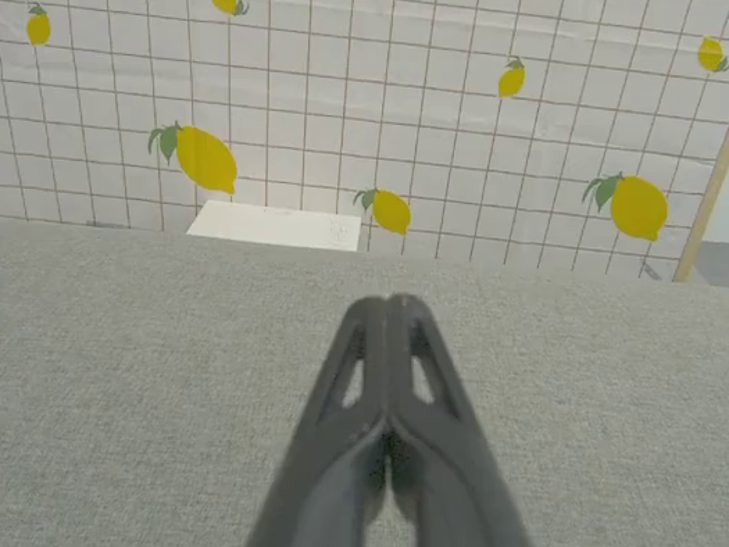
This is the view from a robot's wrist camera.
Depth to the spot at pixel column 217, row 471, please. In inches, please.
10.2 inches

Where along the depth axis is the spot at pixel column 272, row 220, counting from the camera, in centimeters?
93.3 centimeters

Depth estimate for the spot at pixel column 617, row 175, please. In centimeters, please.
90.9 centimeters

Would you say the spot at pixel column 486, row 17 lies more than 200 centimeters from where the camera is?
No

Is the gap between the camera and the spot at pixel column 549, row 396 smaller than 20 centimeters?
No

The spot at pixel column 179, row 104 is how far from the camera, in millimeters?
890 millimeters

